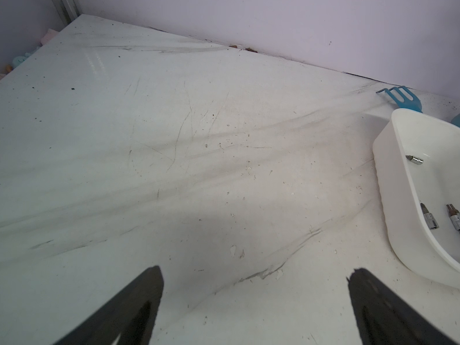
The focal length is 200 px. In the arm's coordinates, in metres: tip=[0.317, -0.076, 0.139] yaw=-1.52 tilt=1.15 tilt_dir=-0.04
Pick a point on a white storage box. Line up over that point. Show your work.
White storage box: pixel (457, 177)
Where the gripper would land: (232, 306)
Gap right in the picture: about 0.365 m
Gap up in the picture: about 0.175 m
Picture right, in the arm's axes = (cos(yaw), sin(yaw)) = (cos(-1.52), sin(-1.52)) = (0.051, -0.999)
Picture up, in the arm's axes = (-sin(yaw), cos(yaw)) = (0.999, 0.051)
Move = gap right * picture right + gap up * picture up = 0.365 * (0.051, -0.999) + 0.175 * (0.999, 0.051) = (0.193, -0.356) m
New position = tip + move = (0.317, -0.076) + (0.193, -0.356) = (0.510, -0.432) m
Distance to move = sqrt(0.193^2 + (-0.356)^2) = 0.405 m
Lined up already (within 0.02 m)? 0.405 >= 0.02, so no
